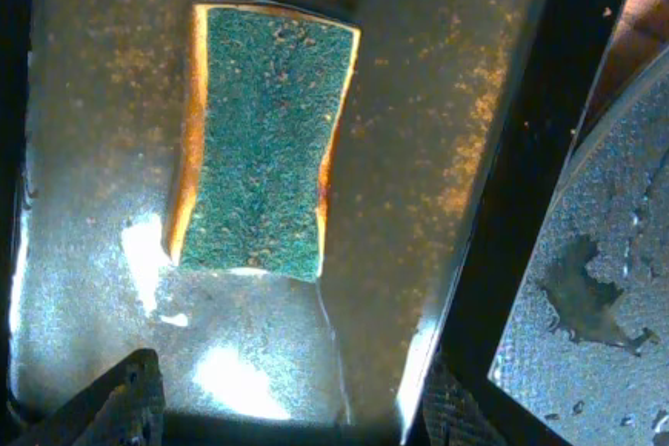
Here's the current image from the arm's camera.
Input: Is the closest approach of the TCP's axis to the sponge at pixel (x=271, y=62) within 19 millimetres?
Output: No.
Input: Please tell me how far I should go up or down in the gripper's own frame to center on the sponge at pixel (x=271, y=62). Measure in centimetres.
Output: 4 centimetres up.
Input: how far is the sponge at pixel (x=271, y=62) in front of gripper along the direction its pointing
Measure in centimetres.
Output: Roughly 9 centimetres.
